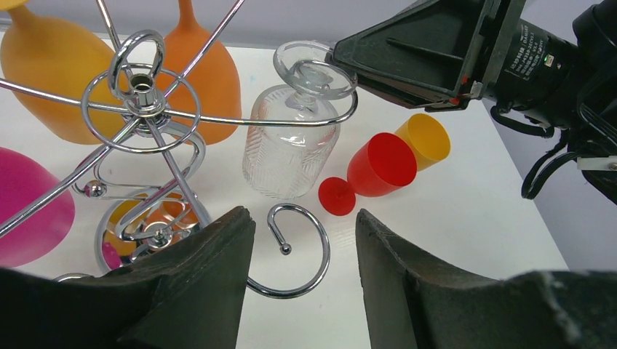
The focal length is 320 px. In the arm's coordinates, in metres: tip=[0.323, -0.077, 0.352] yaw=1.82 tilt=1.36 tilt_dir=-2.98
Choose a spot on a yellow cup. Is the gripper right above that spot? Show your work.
Yellow cup: at (423, 134)
Where the gripper would land: (217, 290)
Error right in the picture ≈ 0.284 m
Error up in the picture ≈ 0.247 m
Picture right, in the arm's axes = (cos(yaw), sin(yaw)) = (cos(1.82), sin(1.82)) = (-0.247, 0.969)
Picture up, in the arm's axes = (-sin(yaw), cos(yaw)) = (-0.969, -0.247)
Move = error right × picture right + error up × picture up = 0.284 × (-0.247, 0.969) + 0.247 × (-0.969, -0.247) = (-0.309, 0.214) m
Target = tip + move = (0.323, -0.077) + (-0.309, 0.214) = (0.014, 0.137) m
Length of the move = √((-0.309)² + 0.214²) = 0.376 m
Lined up (within 0.02 m)? 0.376 ≥ 0.02, so no
